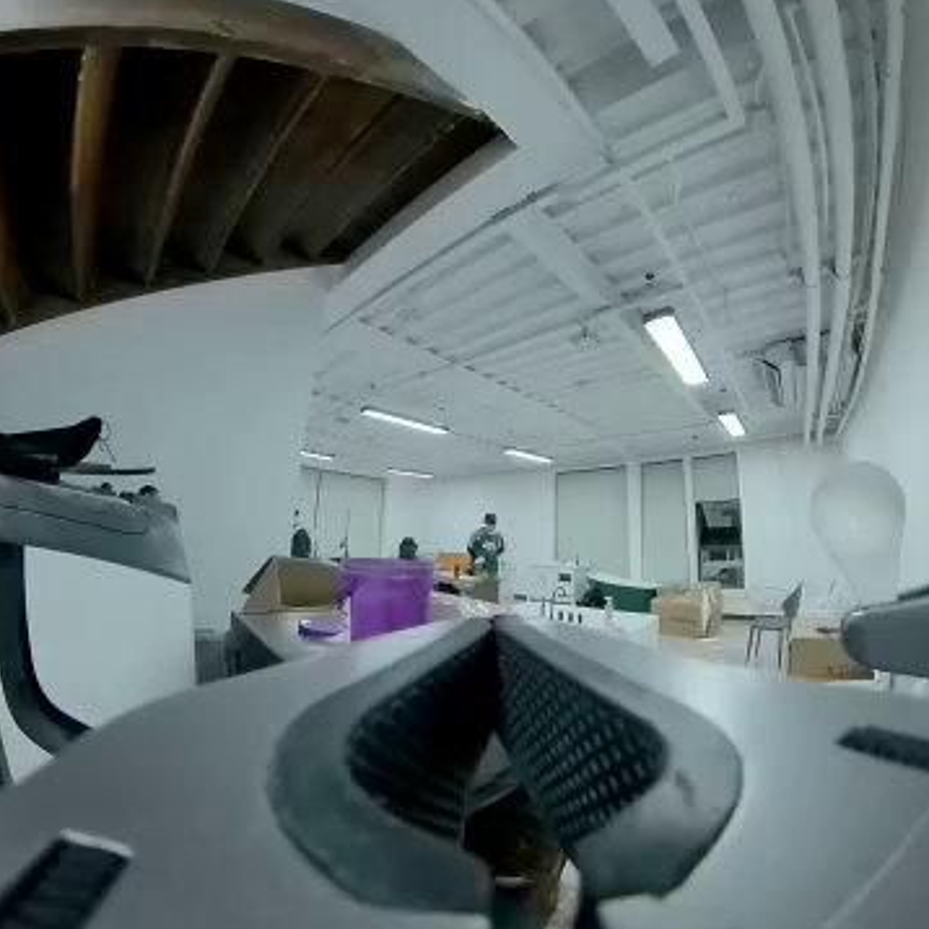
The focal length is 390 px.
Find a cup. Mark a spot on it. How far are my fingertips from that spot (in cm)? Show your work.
Where the fingertips would meet: at (510, 609), depth ≈ 11.0 cm
Cup: at (390, 592), depth ≈ 56.6 cm
Ahead = object depth − fingertip depth = 56.6 − 11.0 = 45.6 cm
Right of the fingertips ≈ -15.0 cm
Down from the fingertips ≈ 19.7 cm
Distance = √(ahead² + right² + down²) = √(45.6² + (-15.0)² + 19.7²) = 51.9 cm
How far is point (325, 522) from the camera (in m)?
4.785
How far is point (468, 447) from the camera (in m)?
5.156
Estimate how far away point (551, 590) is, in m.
5.609
